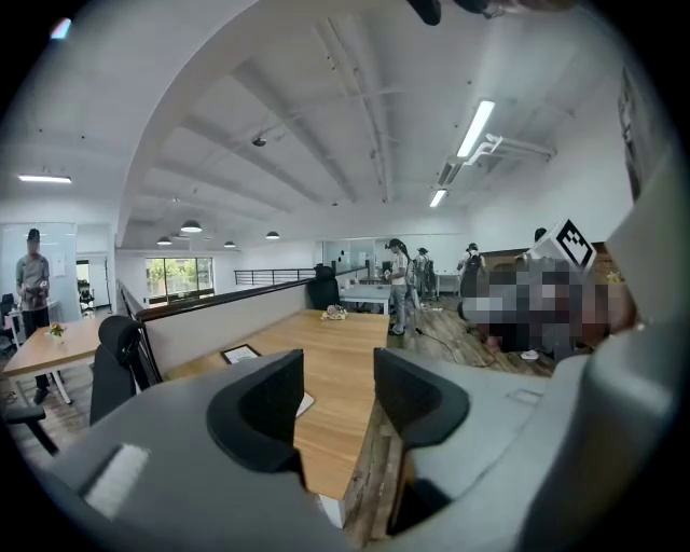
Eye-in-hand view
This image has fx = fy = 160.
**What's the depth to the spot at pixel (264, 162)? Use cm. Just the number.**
336

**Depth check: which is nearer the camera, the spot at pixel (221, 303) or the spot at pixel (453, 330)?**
spot at pixel (221, 303)

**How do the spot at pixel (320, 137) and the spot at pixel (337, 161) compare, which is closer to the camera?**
spot at pixel (320, 137)

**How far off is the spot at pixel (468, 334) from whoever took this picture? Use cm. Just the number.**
236

